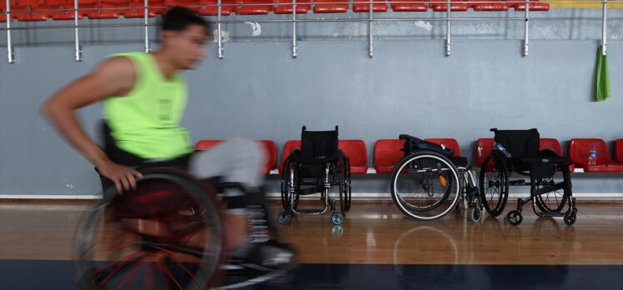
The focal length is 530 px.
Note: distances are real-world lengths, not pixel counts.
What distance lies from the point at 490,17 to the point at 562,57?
32.0 inches

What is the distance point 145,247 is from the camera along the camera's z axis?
1391 mm

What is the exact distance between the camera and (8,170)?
5.09 metres

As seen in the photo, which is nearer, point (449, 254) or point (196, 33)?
point (196, 33)

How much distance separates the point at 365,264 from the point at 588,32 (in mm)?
3939

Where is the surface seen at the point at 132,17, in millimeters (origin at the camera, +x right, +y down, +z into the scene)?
(-1836, -1314, 5414)

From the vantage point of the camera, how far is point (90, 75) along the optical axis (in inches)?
53.9

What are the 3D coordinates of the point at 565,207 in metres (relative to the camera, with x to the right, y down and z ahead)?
(2.16, 0.53, 4.48)

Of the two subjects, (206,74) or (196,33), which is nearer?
(196,33)

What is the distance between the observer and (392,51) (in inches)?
193

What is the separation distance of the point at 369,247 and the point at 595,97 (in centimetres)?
308

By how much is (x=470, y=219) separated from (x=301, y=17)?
8.58 ft

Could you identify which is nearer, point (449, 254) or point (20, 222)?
point (449, 254)

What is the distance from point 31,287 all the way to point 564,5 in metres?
5.05

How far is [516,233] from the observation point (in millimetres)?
3422

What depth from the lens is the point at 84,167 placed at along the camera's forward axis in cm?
502

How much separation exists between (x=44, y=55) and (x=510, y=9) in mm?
4509

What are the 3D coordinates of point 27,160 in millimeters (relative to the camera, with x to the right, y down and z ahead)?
(-2729, 148, 5070)

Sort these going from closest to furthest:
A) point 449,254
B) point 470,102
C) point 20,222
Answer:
point 449,254 < point 20,222 < point 470,102

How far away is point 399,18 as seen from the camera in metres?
4.93

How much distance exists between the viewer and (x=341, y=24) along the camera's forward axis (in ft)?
17.3

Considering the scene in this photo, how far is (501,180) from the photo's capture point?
13.0 feet

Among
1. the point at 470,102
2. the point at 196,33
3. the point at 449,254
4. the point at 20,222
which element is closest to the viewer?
the point at 196,33
